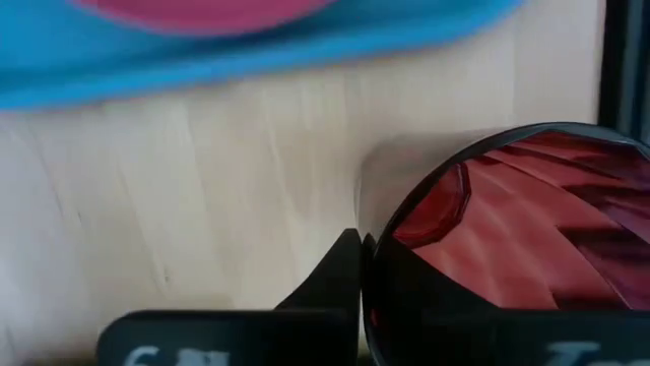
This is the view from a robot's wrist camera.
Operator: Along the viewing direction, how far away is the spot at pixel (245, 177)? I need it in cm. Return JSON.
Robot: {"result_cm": 21.7}
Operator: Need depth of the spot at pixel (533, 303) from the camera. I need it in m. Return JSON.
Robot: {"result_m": 0.127}
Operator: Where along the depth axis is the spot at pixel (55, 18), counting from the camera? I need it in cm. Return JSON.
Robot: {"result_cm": 17.9}
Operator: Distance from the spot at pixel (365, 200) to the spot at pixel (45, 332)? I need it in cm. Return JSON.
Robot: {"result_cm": 25.7}
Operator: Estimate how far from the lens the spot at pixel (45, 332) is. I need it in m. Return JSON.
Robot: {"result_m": 0.243}
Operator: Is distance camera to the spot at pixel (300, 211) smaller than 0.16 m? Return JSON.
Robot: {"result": false}
